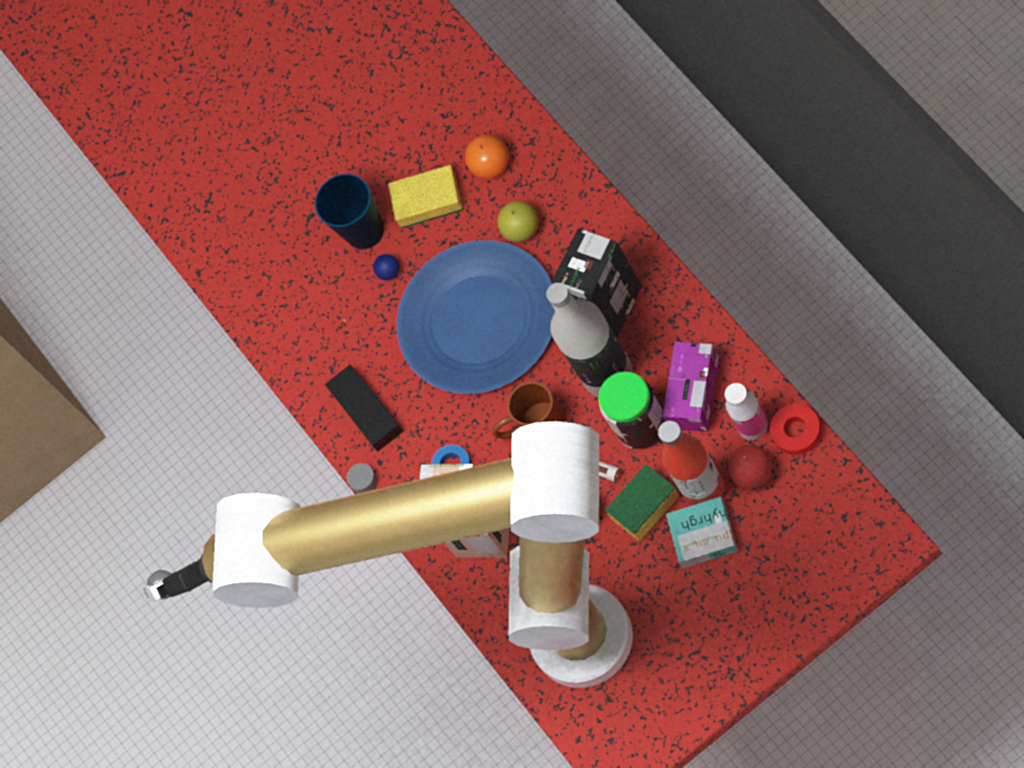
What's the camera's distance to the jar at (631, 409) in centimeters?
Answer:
Roughly 472 cm.
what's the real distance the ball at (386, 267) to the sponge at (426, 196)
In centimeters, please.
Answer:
That's roughly 13 cm.
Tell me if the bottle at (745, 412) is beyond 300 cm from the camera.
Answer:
Yes.
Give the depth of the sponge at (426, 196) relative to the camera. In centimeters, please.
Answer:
About 502 cm from the camera.
